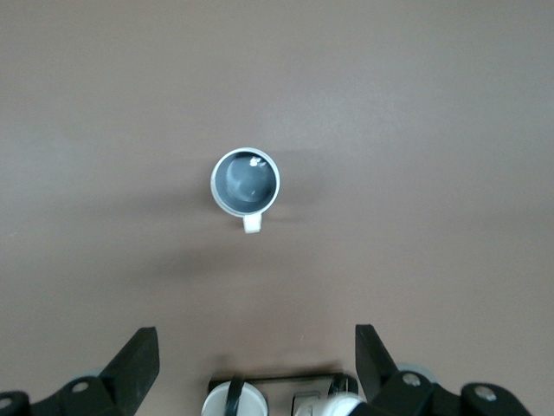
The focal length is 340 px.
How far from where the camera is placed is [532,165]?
504mm

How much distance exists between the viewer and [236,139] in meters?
0.496

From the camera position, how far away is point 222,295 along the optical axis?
0.534 metres

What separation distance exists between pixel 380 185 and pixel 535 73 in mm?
274

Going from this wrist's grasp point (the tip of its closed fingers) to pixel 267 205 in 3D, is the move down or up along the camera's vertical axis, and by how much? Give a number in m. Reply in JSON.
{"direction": "up", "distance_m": 0.064}

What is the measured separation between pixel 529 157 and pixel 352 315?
0.363 meters

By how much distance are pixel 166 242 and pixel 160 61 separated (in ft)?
0.872

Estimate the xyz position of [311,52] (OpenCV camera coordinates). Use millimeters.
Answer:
(46, -224, 477)

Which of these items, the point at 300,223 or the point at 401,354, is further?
the point at 401,354

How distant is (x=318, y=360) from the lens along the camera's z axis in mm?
552

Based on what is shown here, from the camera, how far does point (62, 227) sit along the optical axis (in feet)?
1.687

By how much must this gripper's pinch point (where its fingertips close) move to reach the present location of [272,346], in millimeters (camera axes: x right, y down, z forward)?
(-1, 165, 384)

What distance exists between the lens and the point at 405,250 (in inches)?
20.62

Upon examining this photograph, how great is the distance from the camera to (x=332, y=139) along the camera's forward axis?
0.497 meters

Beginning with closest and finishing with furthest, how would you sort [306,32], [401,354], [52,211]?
[306,32], [52,211], [401,354]

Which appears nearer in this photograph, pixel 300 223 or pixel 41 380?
pixel 300 223

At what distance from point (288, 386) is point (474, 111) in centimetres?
52.2

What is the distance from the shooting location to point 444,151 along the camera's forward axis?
50.0 cm

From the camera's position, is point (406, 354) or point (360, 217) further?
point (406, 354)

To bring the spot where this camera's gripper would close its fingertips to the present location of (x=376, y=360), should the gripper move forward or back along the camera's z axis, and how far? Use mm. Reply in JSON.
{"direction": "back", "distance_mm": 47}

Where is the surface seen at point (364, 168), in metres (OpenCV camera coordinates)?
(0.129, -0.061, 0.504)

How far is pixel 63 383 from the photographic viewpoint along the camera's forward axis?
554 millimetres

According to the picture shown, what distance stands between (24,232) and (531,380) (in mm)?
859

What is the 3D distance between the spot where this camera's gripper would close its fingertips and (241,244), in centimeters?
36.0

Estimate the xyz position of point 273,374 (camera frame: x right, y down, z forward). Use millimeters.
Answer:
(-10, 276, 556)

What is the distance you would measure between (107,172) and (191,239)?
0.528 ft

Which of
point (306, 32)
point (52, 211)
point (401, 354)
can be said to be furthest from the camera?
point (401, 354)
